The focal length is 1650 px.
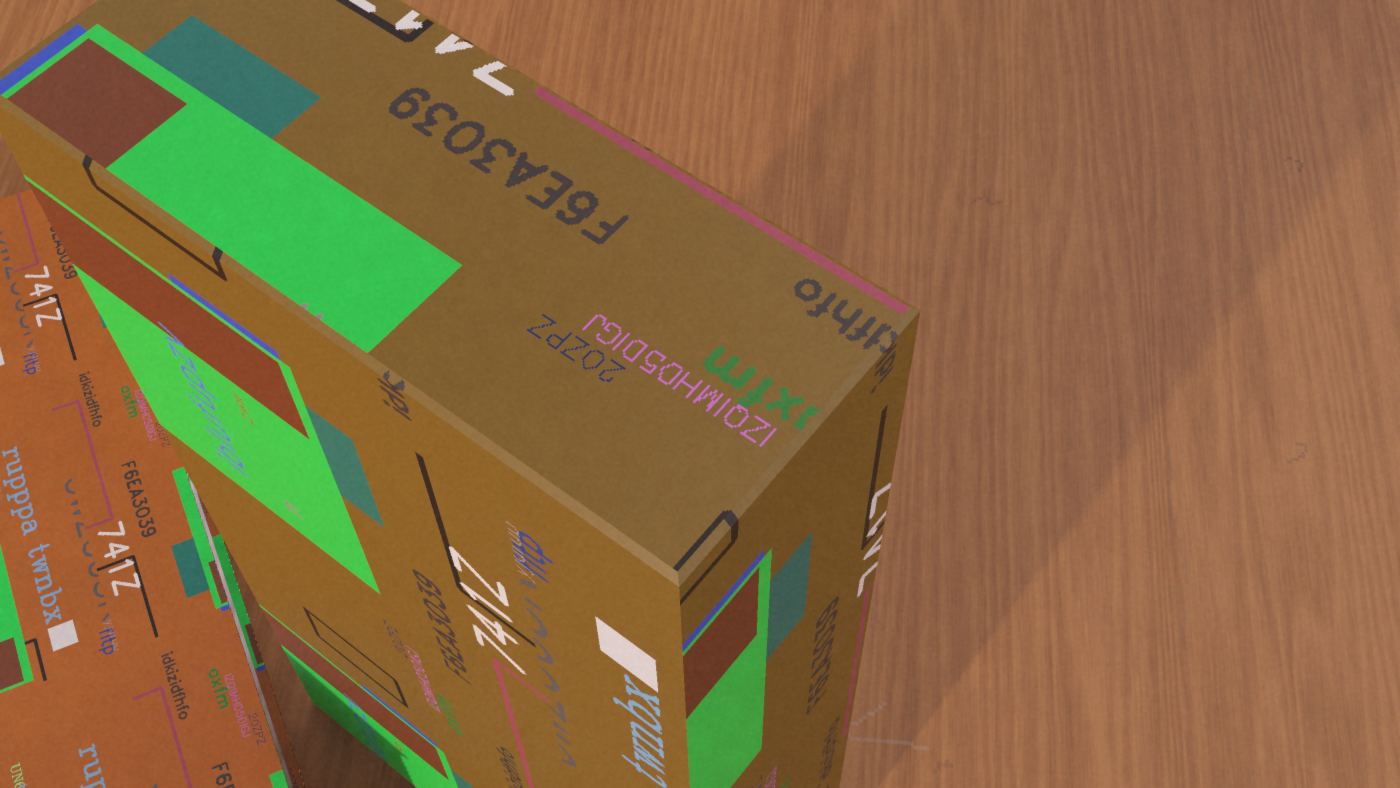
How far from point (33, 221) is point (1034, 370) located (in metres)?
0.22

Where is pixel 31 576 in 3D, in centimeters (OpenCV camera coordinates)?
(-12.6, 3.4, 31.1)

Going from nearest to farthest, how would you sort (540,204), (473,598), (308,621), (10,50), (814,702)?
(540,204) → (473,598) → (814,702) → (308,621) → (10,50)

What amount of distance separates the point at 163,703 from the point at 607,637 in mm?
156

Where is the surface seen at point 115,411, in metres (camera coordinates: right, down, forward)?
(-0.117, 0.004, 0.330)

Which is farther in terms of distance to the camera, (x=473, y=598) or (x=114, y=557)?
(x=114, y=557)

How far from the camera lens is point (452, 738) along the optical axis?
26.0 centimetres

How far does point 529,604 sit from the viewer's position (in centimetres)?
18.0

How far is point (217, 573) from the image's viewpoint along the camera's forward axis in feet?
1.02

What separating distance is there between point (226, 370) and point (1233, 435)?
238mm

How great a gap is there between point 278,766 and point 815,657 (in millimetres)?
125

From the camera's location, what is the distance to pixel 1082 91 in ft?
1.35

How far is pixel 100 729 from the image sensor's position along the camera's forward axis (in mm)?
294

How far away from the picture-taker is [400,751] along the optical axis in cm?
30.0

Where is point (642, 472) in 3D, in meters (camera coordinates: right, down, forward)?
(-0.005, 0.007, 0.152)

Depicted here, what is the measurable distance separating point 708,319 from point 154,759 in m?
0.18

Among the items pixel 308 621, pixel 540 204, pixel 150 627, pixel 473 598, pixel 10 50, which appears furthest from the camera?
pixel 10 50

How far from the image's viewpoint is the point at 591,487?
15.1 centimetres

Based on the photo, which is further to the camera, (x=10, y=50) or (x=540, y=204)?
(x=10, y=50)

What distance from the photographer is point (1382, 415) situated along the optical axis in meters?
0.36

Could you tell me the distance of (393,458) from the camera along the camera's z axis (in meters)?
0.17

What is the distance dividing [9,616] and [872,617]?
166mm

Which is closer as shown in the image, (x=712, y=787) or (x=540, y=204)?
(x=540, y=204)
